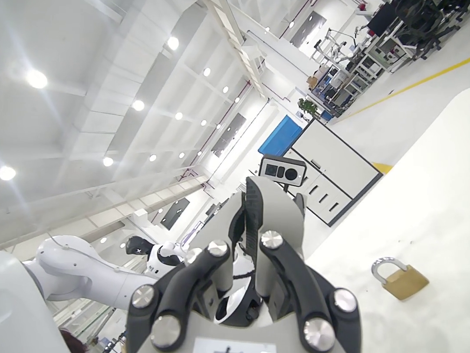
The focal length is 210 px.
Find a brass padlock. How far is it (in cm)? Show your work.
Position in the image: (402, 278)
Edge pixels: (387, 290), (407, 265)
Apparent span = sqrt((407 - 387)^2 + (290 - 265)^2) = 32 px
True span ≈ 4.2 cm
Distance = focal length * true span / apparent span = 210 * 4.2 / 32 = 27.6 cm
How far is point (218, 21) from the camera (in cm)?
386.1
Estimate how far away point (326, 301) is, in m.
0.071
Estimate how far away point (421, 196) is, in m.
0.354
